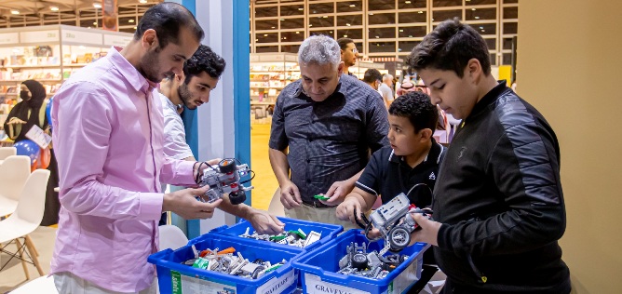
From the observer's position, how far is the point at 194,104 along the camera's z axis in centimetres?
239

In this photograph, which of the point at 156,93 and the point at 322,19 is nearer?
the point at 156,93

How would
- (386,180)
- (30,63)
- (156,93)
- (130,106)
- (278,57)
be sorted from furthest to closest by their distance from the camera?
(278,57)
(30,63)
(386,180)
(156,93)
(130,106)

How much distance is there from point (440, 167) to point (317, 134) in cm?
107

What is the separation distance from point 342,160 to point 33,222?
9.81 feet

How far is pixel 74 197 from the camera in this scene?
142 centimetres

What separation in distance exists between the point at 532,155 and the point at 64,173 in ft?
4.19

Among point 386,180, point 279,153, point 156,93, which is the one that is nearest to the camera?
point 156,93

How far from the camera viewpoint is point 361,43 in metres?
21.2

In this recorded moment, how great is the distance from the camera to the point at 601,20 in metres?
2.84

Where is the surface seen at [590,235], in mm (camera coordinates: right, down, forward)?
(1725, 548, 3006)

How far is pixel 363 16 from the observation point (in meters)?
20.6

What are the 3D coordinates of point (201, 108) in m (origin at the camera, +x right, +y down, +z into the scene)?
(-0.59, -0.21, 2.63)

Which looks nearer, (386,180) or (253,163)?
(386,180)

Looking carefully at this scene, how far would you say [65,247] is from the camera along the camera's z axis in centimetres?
154

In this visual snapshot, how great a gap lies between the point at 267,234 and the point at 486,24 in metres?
19.4

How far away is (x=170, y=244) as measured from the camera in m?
2.30

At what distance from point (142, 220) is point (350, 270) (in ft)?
2.29

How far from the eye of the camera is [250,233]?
2115mm

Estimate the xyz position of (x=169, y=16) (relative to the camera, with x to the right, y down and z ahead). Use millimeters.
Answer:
(-448, -412, 1537)

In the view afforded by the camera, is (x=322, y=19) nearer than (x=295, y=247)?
No

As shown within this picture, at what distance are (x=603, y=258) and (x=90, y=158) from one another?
9.73ft

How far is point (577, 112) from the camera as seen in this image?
298 cm
